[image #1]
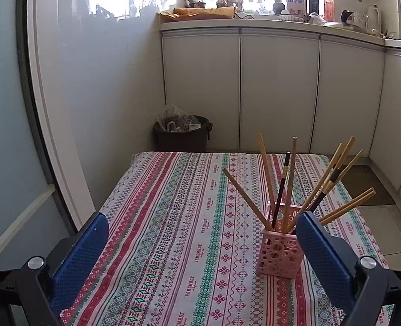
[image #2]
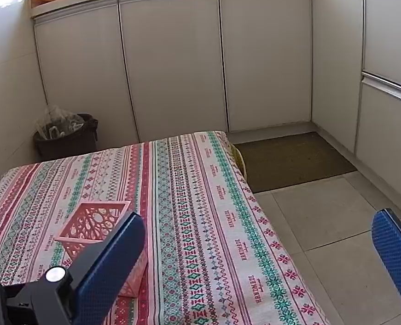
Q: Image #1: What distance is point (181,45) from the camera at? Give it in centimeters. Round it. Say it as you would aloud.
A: one hundred five centimetres
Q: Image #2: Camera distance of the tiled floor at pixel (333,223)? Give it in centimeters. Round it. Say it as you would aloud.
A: seventy-nine centimetres
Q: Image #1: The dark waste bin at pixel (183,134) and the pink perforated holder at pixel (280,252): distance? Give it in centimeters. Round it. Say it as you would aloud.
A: seventy-five centimetres
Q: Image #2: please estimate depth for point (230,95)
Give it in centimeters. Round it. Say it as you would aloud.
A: one hundred nineteen centimetres
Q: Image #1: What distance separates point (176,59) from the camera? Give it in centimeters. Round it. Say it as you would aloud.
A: one hundred nine centimetres
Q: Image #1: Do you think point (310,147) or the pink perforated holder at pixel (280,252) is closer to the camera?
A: the pink perforated holder at pixel (280,252)
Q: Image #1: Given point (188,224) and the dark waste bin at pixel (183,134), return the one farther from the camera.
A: the dark waste bin at pixel (183,134)
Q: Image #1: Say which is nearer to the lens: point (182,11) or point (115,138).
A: point (115,138)
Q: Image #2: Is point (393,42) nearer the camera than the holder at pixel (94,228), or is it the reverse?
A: the holder at pixel (94,228)
